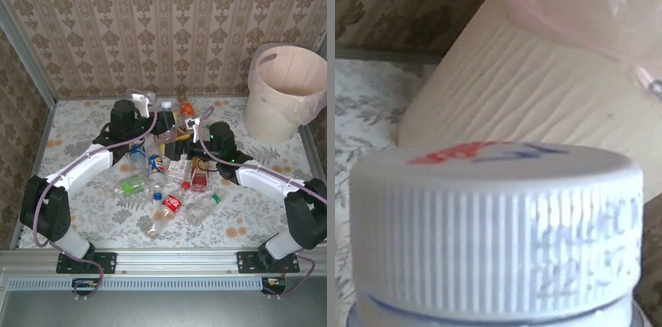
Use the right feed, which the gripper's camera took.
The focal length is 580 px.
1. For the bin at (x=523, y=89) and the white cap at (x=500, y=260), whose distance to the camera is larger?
The bin.
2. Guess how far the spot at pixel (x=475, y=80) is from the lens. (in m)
Approx. 0.475 m.
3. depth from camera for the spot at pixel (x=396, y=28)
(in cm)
Approx. 66.4 cm.
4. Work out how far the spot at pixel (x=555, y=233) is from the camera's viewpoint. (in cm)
Approx. 7.1 cm.
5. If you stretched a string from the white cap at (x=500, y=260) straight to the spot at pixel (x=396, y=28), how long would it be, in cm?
Approx. 62.8 cm.
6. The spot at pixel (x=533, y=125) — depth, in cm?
Approx. 44.0 cm.
